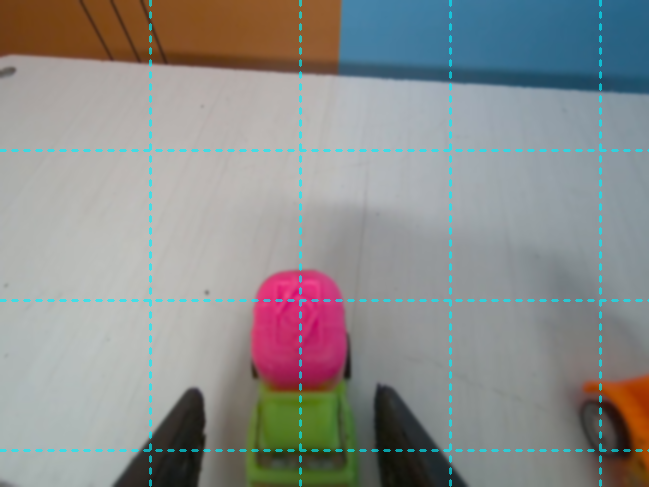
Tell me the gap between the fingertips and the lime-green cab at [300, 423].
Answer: approx 0.020 meters
